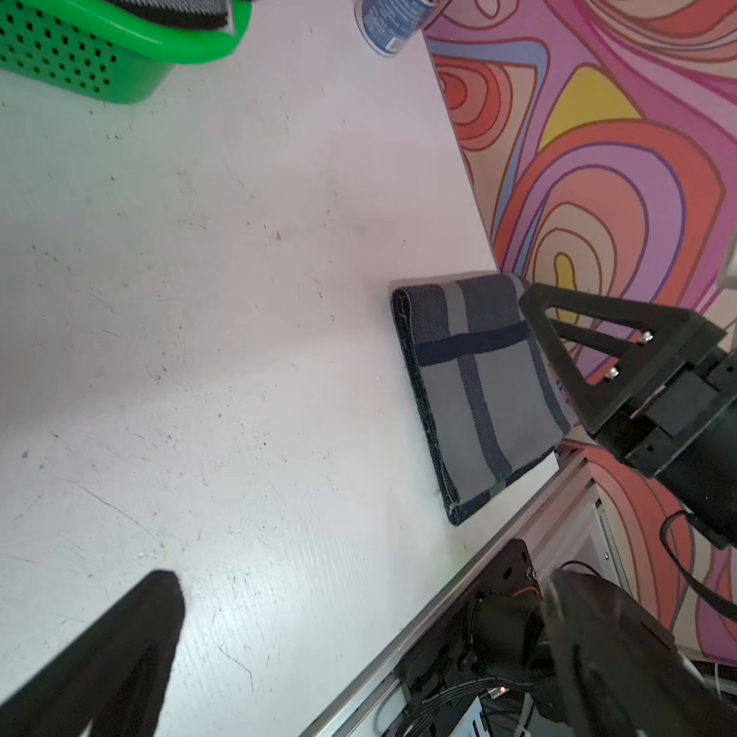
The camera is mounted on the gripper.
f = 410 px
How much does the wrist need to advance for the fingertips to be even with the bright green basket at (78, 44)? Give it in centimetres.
Something like 20.3 centimetres.

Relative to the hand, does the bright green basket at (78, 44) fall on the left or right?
Left.

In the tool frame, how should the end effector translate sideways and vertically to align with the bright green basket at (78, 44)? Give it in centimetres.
Shift 14.9 centimetres to the left and 13.1 centimetres up.

